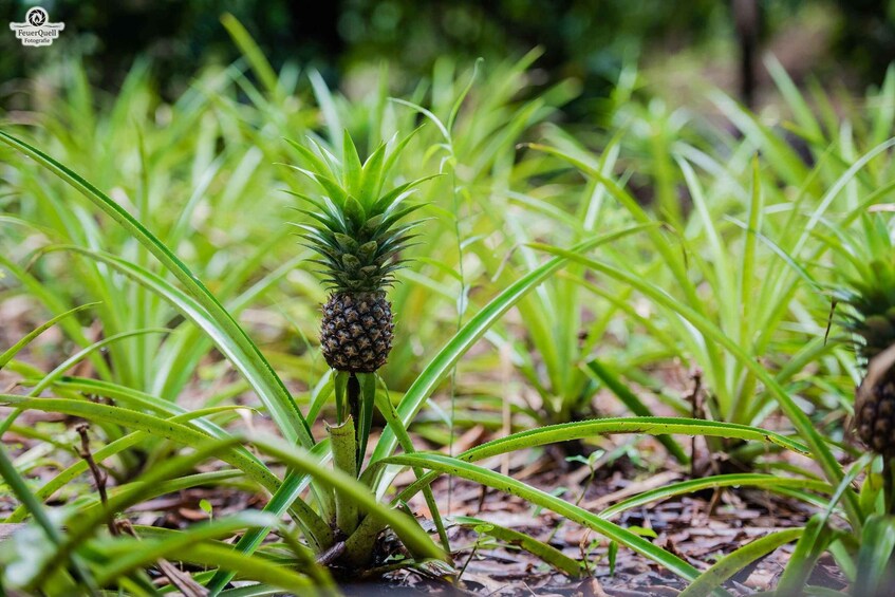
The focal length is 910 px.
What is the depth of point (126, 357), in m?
1.521
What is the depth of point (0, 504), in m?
1.346
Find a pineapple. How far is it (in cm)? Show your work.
Position in the image: (355, 248)
Edge pixels: (347, 134), (359, 371)
Apparent size = √((359 - 347)² + (371 - 134)²) = 237 px
Real size ≈ 27.1 cm
Distance = focal length · real size / apparent size = 910 · 27.1 / 237 = 104.1 cm
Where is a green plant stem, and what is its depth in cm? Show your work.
Position in the image: (347, 466)
Edge pixels: (348, 417), (348, 535)
Apparent size = 535 - 417 = 118 px
Real size ≈ 13.7 cm
Distance = focal length · real size / apparent size = 910 · 13.7 / 118 = 105.7 cm
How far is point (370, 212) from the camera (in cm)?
103.9
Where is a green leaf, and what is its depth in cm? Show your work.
Position in the image: (548, 504)
Edge pixels: (390, 458), (698, 574)
Apparent size = √((698 - 390)² + (574 - 458)²) = 329 px
Real size ≈ 36.6 cm
Distance = focal length · real size / apparent size = 910 · 36.6 / 329 = 101.2 cm
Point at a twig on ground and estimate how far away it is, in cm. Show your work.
Position in the image: (96, 474)
Edge pixels: (79, 425), (115, 534)
Apparent size = √((115 - 79)² + (534 - 425)²) = 115 px
Real size ≈ 11.7 cm
Distance = focal length · real size / apparent size = 910 · 11.7 / 115 = 92.6 cm
